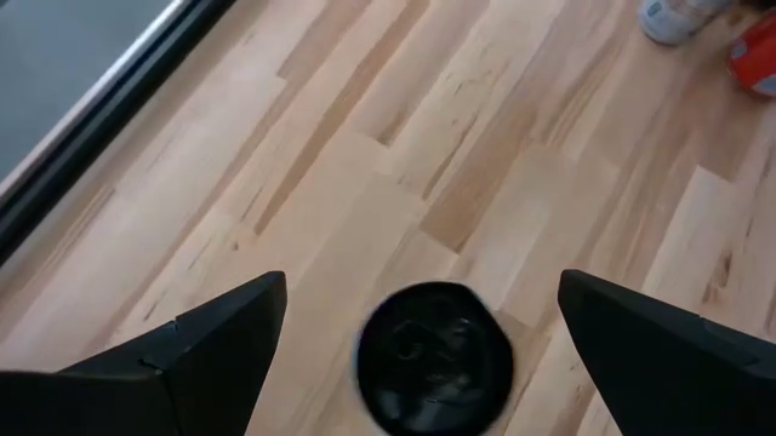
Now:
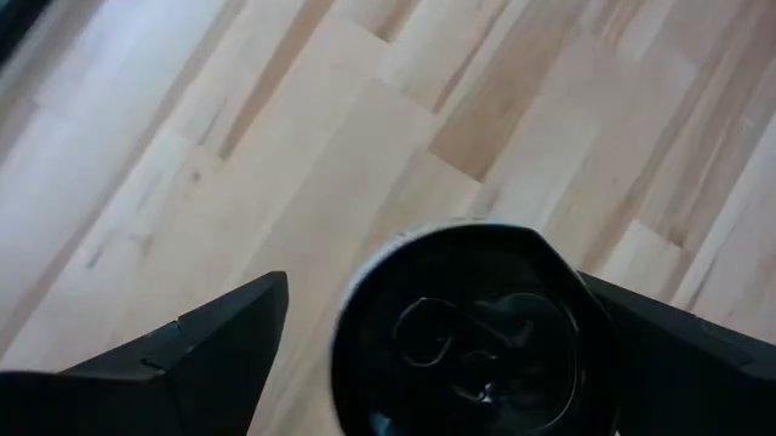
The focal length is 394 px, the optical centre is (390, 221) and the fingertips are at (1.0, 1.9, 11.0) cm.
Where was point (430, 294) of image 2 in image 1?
[412, 319]
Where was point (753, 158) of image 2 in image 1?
[667, 236]
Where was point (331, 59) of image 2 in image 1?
[344, 160]
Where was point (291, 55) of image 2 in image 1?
[314, 155]
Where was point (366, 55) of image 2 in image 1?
[371, 156]
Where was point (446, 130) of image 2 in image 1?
[432, 212]
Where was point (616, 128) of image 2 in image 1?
[562, 213]
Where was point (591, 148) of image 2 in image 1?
[543, 228]
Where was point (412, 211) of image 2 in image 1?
[406, 275]
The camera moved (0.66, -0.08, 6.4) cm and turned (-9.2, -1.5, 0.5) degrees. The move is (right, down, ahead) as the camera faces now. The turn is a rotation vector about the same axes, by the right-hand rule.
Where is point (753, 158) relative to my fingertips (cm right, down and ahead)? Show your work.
Same point in image 1: (667, 236)
Lens distortion: small
Corrected for the turn = (667, 236) rotated by (9.2, 1.5, -0.5) degrees = (685, 170)
Disparity in x = 685 - 753 = -68 px
Pixels from centre = 685 - 390 = 295 px
Depth = (focal length * move right - pixels from centre * move ahead) / disparity = (394 * 0.66 - 295 * 6.4) / (-68) = (260.04 - 1888) / (-68) = -1627.96 / (-68) = 23.9 cm
Right of the camera ≈ 22.3 cm
Down from the camera ≈ -3.9 cm
From the fingertips = (right, down, depth) - fingertips = (22.3, -3.9, 23.9) - (1.0, 1.9, 11.0) = (21.3, -5.8, 12.9) cm
Between the fingers? no
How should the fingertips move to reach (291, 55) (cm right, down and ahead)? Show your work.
Same point in image 1: (314, 155)
Lens distortion: small
Corrected for the turn = (314, 155) rotated by (9.2, 1.5, -0.5) degrees = (321, 89)
Disparity in y = 89 - 55 = 34 px
Pixels from centre = 89 - 221 = -132 px
Depth = (focal length * move down - pixels from centre * move ahead) / disparity = (394 * (-0.08) - (-132) * 6.4) / 34 = (-31.52 - (-844.8)) / 34 = 813.28 / 34 = 23.9 cm
Right of the camera = (x - centre x) * depth / focal length = (291 - 390) * 23.9 / 394 = -6.0 cm
Down from the camera = (y - centre y) * depth / focal length = (55 - 221) * 23.9 / 394 = -10.1 cm
From the fingertips = (right, down, depth) - fingertips = (-6.0, -10.1, 23.9) - (1.0, 1.9, 11.0) = (-7.0, -12.0, 12.9) cm
Between the fingers? no
